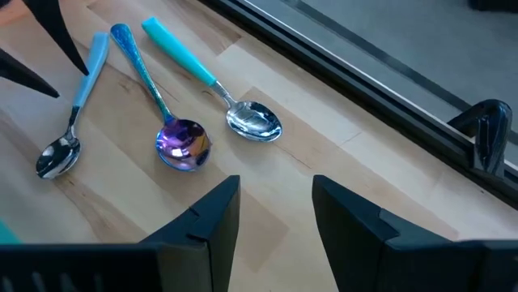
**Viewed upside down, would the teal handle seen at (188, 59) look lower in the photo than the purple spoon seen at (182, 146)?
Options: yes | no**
yes

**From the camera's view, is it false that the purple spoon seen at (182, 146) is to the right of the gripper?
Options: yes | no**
yes

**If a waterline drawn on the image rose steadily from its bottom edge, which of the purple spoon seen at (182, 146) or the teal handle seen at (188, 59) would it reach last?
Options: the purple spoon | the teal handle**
the teal handle

